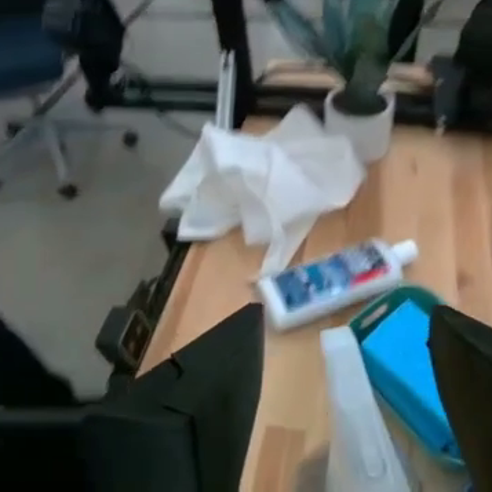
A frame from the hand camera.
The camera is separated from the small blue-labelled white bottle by 47.1 centimetres.
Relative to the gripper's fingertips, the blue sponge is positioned 6.3 centimetres right, 16.0 centimetres down and 23.4 centimetres forward.
